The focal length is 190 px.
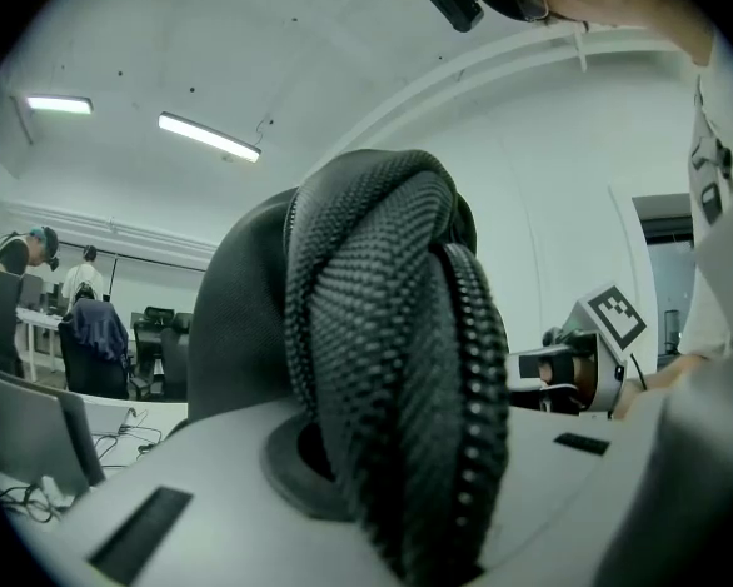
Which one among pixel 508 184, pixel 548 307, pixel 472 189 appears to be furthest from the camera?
pixel 472 189

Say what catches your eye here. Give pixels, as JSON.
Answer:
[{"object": "padded mesh shoulder strap", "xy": [390, 348]}]

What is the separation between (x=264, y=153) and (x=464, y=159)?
238.8cm

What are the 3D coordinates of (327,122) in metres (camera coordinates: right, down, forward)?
(-0.467, -1.954, 1.689)

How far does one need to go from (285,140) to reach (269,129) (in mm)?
245

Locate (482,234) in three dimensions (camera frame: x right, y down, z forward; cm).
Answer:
(68.1, -34.8, 97.7)

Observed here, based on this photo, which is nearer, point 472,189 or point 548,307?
point 548,307

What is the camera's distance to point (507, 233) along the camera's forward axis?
2.853ft

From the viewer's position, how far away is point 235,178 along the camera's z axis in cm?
222.5

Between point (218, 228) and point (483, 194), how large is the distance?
3205 millimetres

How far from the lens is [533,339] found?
0.72 m

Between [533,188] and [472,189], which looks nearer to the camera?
[533,188]

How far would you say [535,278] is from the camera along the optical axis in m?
0.75

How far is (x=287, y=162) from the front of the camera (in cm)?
216.1

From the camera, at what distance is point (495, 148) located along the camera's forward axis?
2.985ft

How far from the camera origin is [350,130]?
1.32m

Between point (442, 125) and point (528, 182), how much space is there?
969 mm

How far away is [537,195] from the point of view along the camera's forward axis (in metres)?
0.74
